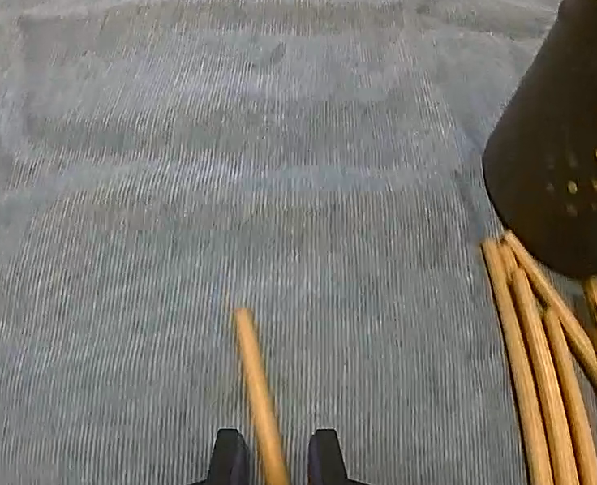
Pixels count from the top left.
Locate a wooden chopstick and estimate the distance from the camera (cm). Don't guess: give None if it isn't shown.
(274, 449), 12cm
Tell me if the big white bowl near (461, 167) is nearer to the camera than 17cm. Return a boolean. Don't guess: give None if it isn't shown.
None
